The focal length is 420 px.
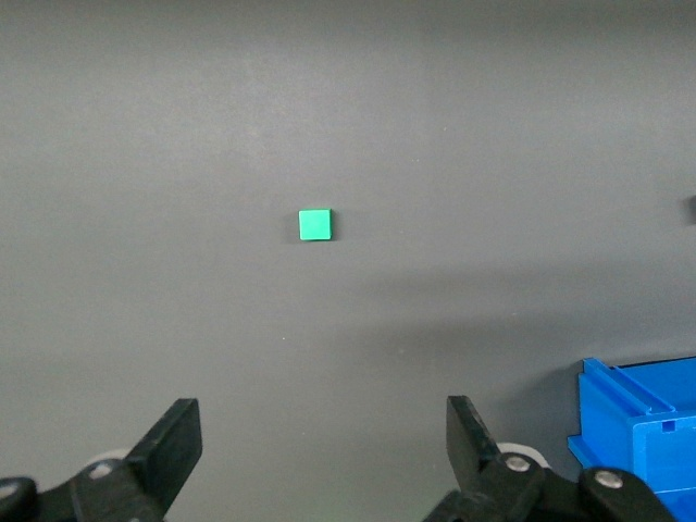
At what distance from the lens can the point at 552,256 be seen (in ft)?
1.78

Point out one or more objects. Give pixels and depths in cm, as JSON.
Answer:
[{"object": "green cube", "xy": [314, 224], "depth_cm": 50.5}]

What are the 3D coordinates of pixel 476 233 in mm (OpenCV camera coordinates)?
(160, -41, 538)

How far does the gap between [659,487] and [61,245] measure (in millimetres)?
890

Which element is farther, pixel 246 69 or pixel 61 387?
pixel 61 387

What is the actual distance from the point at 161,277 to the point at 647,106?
25.42 inches

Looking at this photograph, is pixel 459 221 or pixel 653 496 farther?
pixel 459 221

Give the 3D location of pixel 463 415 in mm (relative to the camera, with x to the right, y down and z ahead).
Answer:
(35, 47, 132)

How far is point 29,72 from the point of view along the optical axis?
1.651 feet

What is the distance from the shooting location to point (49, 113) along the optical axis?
512 millimetres

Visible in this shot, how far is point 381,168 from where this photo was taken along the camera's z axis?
0.52 meters

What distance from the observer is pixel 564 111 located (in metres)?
0.51

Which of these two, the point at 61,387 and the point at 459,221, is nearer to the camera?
the point at 459,221

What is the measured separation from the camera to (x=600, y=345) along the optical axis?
0.57m

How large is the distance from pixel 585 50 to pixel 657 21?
0.08 m

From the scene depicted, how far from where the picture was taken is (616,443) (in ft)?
1.59

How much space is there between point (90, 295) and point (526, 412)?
617 mm

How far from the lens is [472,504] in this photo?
0.276ft
